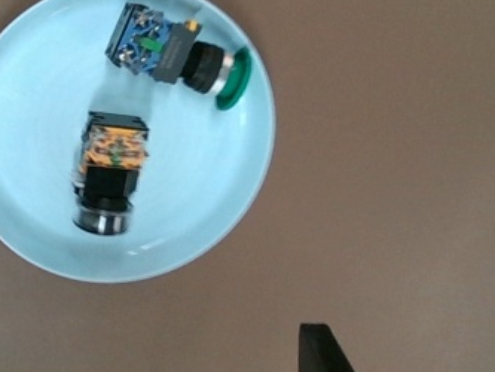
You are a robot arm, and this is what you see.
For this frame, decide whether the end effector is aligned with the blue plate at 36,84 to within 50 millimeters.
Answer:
No.
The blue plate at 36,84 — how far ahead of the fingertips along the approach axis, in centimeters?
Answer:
Approx. 17.0 centimeters.
